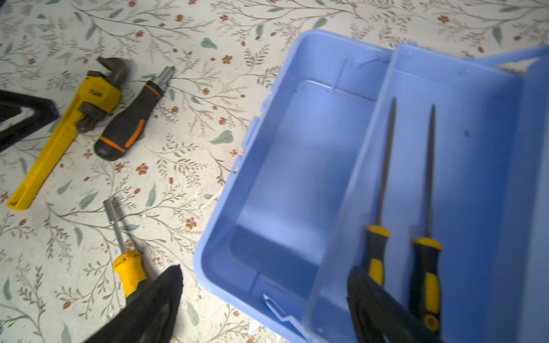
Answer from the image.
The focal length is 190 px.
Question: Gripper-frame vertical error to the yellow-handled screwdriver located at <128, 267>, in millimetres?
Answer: 106 mm down

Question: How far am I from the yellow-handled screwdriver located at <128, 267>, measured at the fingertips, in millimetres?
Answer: about 205 mm

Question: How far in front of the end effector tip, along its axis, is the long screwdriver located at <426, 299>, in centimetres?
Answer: about 1.5 cm

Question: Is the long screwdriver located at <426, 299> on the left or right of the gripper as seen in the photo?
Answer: right

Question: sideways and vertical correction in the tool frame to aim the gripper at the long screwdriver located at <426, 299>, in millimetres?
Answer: 110 mm right; 45 mm down

